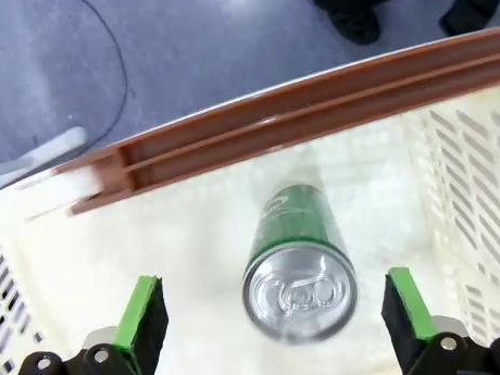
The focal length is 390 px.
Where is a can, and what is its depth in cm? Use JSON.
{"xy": [299, 280], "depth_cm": 16.4}
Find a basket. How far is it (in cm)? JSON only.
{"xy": [470, 187], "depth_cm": 19.9}
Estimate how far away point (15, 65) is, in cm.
111.4
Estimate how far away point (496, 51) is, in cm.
7.5
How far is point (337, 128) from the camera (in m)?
0.082
